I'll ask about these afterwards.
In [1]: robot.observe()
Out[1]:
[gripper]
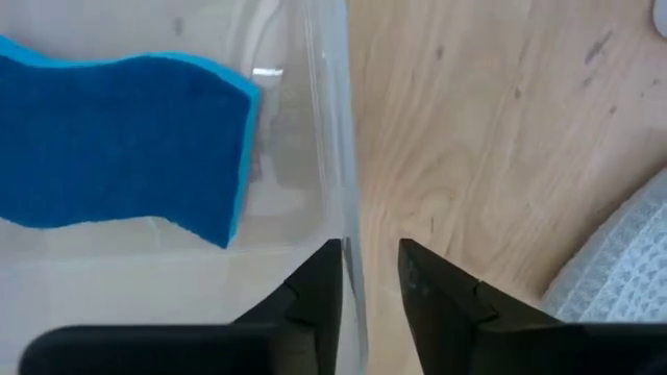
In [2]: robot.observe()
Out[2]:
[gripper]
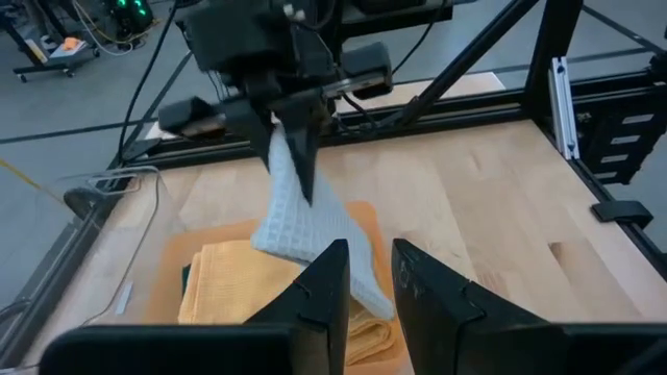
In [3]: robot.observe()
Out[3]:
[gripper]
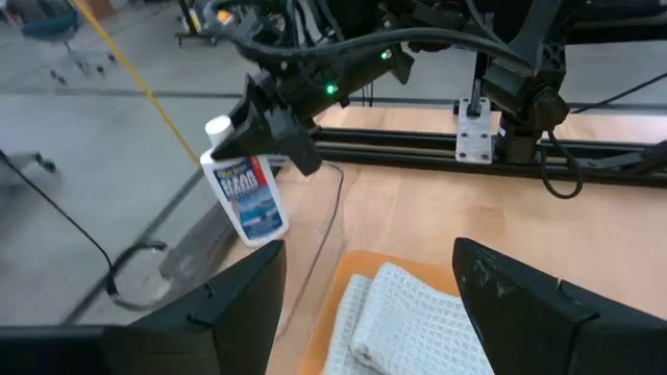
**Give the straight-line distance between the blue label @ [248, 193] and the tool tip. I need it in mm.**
approximately 298 millimetres

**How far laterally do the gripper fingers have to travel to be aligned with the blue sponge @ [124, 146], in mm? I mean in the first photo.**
95 millimetres to the left

